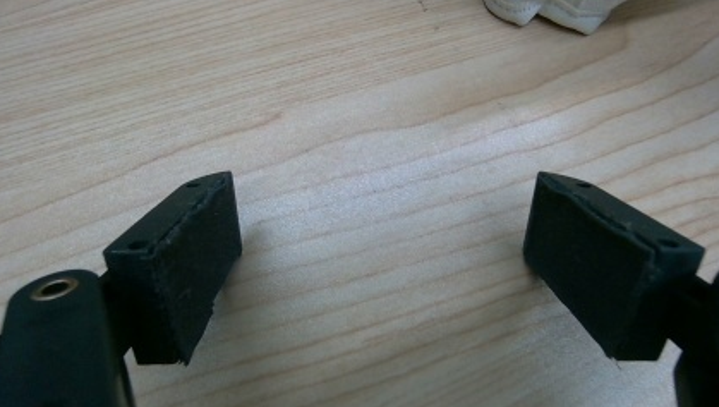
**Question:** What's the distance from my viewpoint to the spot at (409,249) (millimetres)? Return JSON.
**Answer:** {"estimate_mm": 103}

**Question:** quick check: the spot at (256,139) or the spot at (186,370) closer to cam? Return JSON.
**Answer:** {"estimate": "spot at (186,370)"}

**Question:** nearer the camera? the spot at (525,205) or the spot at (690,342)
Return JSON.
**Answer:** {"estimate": "spot at (690,342)"}

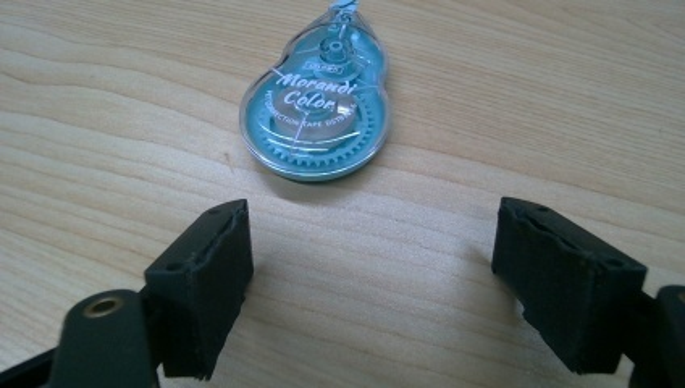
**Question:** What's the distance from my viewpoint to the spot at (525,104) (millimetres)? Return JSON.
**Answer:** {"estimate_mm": 139}

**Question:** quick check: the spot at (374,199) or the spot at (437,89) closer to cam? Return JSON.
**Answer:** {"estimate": "spot at (374,199)"}

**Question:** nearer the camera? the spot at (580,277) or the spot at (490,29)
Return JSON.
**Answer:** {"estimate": "spot at (580,277)"}

